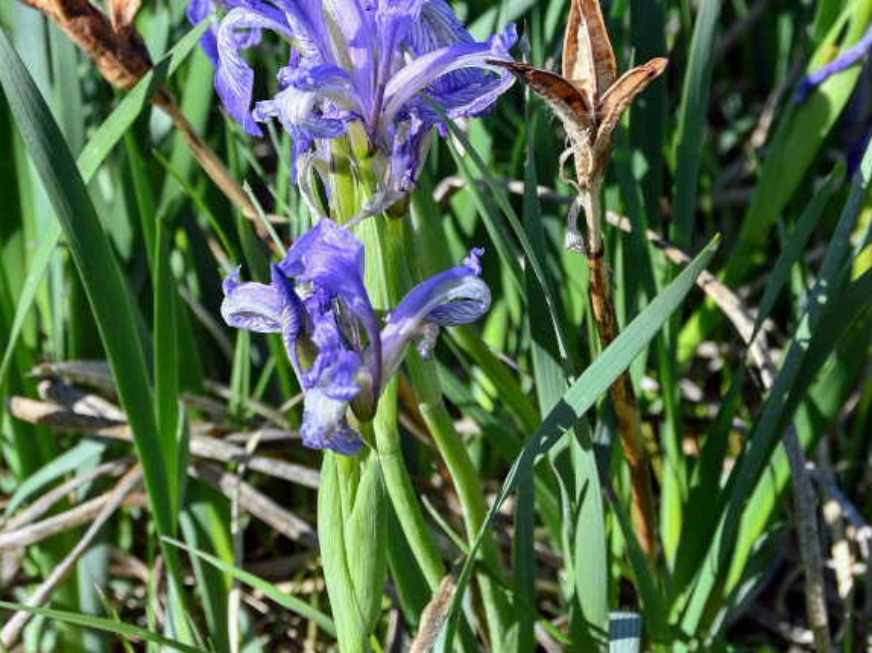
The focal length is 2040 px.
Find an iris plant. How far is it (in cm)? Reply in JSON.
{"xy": [356, 201], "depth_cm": 43.8}
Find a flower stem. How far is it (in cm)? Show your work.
Location: (625, 404)
Opposite edges: (591, 228), (655, 565)
Size in pixels = sqrt((655 - 591)^2 + (565 - 228)^2) = 343 px
Real size: about 8.0 cm
Distance = focal length * real size / size in pixels = 2040 * 8.0 / 343 = 47.6 cm
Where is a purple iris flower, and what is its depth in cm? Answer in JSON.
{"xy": [345, 26], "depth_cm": 43.4}
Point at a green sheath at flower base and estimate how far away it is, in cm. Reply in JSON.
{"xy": [354, 570], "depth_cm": 44.4}
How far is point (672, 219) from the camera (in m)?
0.527
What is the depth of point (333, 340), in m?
0.412
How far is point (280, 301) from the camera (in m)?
0.427
